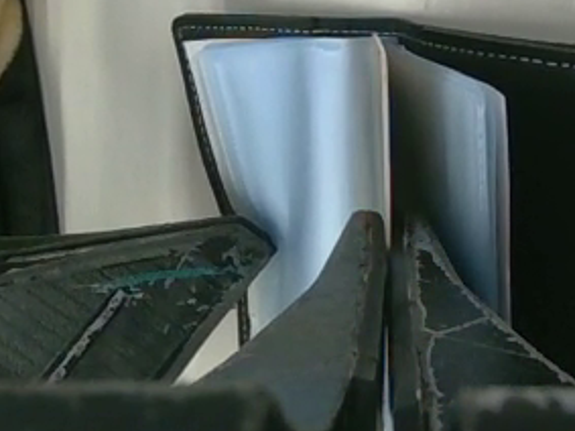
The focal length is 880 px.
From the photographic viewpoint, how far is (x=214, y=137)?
0.23 metres

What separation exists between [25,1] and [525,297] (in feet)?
1.09

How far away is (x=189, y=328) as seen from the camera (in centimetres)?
22.7

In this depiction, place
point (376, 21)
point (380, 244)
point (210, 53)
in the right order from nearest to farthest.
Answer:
point (380, 244) < point (376, 21) < point (210, 53)

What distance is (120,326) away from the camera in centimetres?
22.5

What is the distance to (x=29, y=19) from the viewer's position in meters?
0.41

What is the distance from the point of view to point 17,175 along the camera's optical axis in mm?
420

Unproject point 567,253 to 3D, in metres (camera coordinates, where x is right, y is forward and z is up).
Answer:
(0.043, 0.131, -0.006)

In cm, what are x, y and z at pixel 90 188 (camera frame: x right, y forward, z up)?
(-8.0, 37.8, 1.2)

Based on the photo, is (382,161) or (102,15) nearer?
(382,161)

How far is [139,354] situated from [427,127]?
0.350ft

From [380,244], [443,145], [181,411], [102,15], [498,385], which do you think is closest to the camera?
[181,411]

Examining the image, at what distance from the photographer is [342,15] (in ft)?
0.64

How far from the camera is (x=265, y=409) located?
0.04 m

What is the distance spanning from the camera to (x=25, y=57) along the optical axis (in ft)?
1.35

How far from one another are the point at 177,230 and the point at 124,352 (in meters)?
0.03

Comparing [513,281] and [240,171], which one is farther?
[240,171]

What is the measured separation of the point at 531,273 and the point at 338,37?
0.07 meters

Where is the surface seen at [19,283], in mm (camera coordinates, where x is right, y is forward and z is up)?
(-62, 220, -15)

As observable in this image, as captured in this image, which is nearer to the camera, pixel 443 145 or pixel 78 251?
pixel 443 145

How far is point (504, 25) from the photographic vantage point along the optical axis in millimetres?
151

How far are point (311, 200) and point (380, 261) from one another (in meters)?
0.09

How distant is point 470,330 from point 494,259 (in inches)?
2.05
